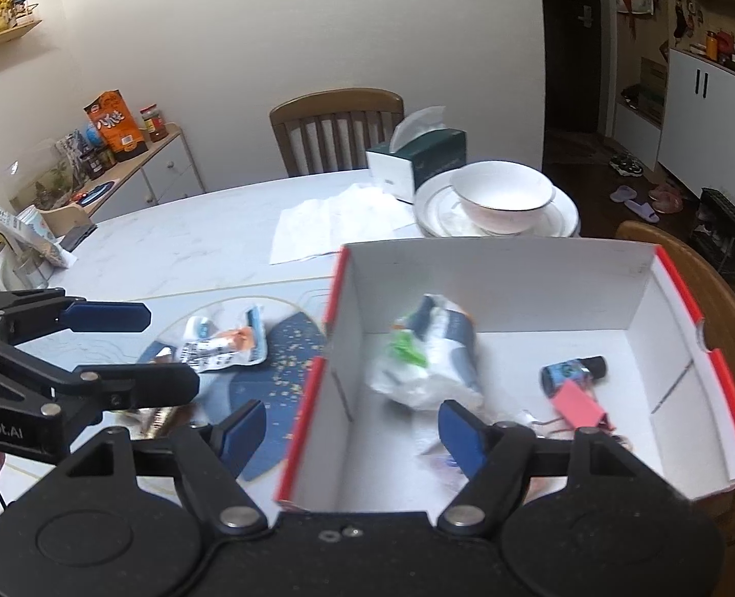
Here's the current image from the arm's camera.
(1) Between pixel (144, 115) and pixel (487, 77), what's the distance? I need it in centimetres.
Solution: 117.4
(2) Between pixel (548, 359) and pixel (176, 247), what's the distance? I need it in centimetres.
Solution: 56.4
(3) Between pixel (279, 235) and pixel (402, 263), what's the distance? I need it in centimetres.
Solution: 27.9
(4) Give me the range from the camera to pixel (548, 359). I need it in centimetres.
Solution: 32.0
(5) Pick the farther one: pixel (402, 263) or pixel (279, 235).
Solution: pixel (279, 235)
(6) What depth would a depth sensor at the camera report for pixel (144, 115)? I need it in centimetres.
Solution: 106.0
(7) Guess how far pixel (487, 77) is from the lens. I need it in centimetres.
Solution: 105.7
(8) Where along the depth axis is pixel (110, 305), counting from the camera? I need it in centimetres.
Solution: 19.1
